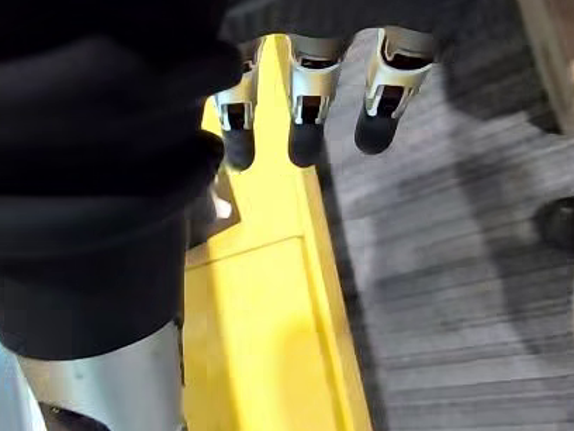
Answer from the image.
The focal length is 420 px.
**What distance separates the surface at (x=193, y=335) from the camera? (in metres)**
Estimated at 0.55 m.

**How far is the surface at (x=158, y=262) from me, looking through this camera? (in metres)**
Approximately 0.06 m.

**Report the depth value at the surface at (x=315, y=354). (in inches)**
Estimated at 19 in.

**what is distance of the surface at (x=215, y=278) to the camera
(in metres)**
0.54 m.

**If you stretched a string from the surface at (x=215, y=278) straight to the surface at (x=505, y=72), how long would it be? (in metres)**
It's about 0.48 m.

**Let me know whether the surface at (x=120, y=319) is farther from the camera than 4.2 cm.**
Yep

